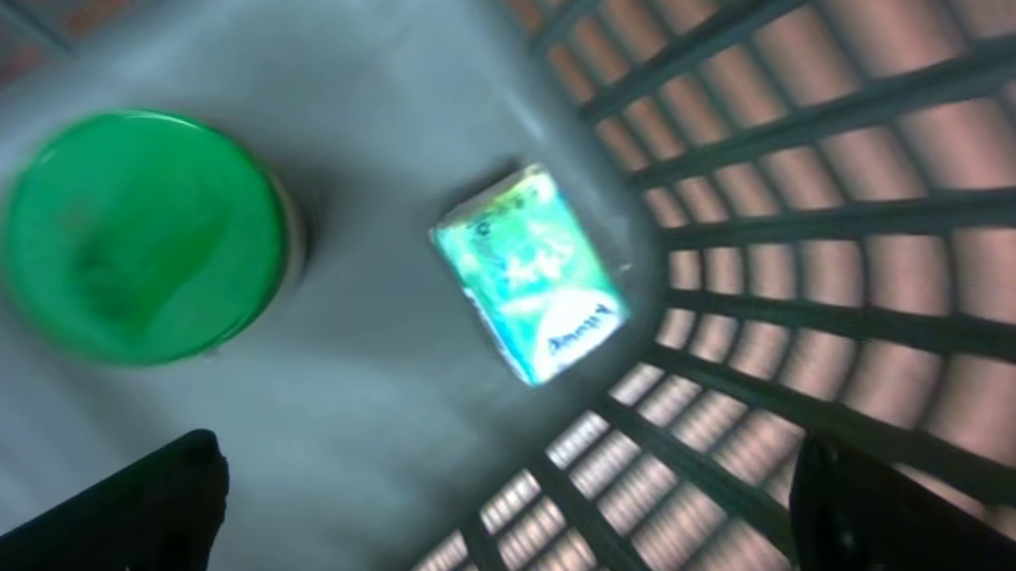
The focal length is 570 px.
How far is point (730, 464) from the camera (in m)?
0.170
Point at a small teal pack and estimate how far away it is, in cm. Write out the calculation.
Location: (510, 238)
Opposite edges: (482, 193), (582, 355)
Size in the image = √((582 - 482)² + (355 - 193)²) = 190 px
Real size ≈ 7.5 cm
Distance from the camera = focal length × real size / size in the image = 570 × 7.5 / 190 = 22.5 cm
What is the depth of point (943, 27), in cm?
11.2
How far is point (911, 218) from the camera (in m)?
0.145
